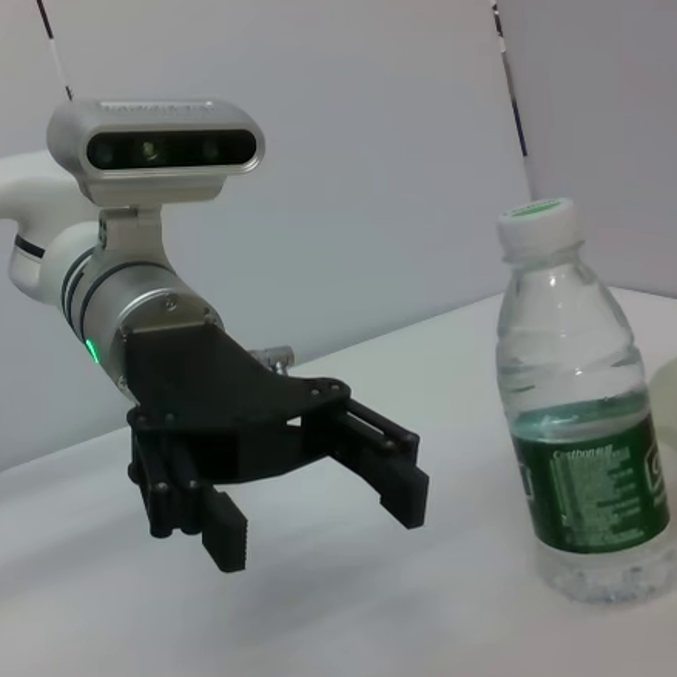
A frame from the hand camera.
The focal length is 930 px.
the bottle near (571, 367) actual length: 18.0cm.
